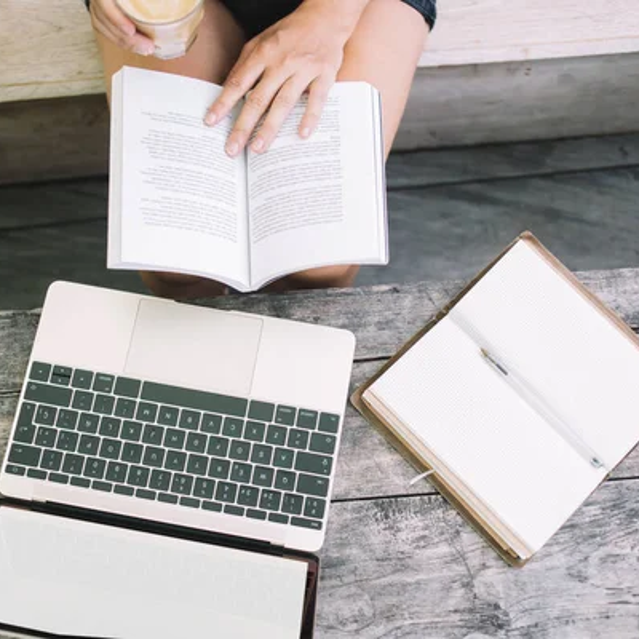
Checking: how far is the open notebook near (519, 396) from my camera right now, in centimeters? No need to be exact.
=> 87 centimeters
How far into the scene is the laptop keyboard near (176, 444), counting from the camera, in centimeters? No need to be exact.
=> 87 centimeters
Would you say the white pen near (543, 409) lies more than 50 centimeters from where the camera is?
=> yes
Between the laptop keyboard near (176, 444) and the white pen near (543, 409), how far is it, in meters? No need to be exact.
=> 0.31 meters
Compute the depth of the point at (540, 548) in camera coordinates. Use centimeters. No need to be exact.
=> 86 centimeters
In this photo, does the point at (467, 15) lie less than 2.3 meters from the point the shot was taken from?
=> yes
